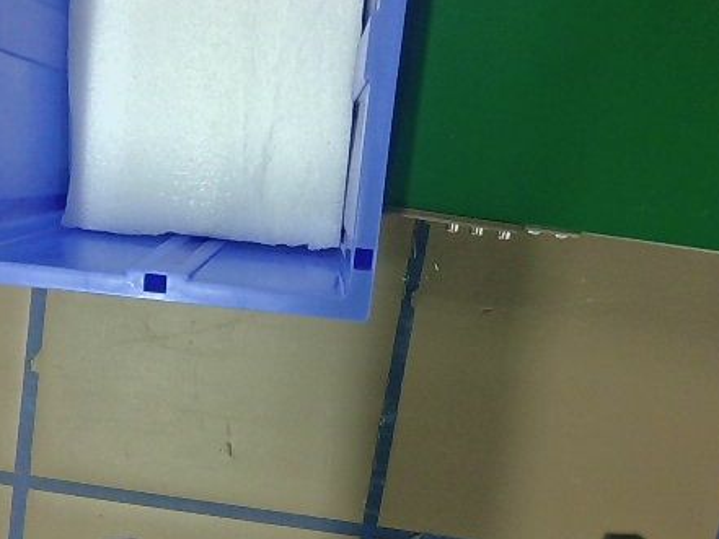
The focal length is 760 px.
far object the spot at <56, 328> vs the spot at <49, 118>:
the spot at <56, 328>
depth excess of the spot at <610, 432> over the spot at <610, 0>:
11 cm
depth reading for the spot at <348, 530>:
51 cm
